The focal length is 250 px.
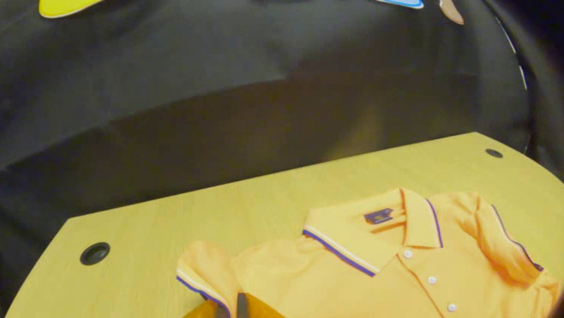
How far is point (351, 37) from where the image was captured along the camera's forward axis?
371mm

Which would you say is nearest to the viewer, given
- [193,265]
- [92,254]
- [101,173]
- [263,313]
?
[263,313]

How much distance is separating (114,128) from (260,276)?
36.4 cm

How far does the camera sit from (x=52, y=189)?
337mm

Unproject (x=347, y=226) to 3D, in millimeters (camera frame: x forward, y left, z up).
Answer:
(258, -77, -83)

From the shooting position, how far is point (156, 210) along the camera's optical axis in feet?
1.15

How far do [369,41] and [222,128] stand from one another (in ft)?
1.09

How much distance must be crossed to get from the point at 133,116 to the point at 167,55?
13.3 cm

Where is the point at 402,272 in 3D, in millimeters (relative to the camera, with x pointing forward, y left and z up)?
(192, -126, -117)

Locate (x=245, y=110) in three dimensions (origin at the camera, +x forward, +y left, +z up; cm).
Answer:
(39.3, 5.7, 9.4)

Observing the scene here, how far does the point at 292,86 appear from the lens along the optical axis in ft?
1.30

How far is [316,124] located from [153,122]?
0.28 metres

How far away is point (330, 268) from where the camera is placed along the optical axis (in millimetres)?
204

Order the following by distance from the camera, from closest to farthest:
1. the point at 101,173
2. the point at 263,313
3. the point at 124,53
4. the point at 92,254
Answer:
1. the point at 263,313
2. the point at 92,254
3. the point at 124,53
4. the point at 101,173

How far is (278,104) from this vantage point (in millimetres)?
403

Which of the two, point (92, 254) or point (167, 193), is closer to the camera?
point (92, 254)

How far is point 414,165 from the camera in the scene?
0.42m

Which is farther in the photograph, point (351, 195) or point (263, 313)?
point (351, 195)

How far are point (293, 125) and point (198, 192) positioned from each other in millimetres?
215

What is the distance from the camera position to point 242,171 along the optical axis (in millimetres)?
436

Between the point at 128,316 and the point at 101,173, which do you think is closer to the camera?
the point at 128,316

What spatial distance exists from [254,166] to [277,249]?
23.3 cm

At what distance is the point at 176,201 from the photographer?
14.89 inches
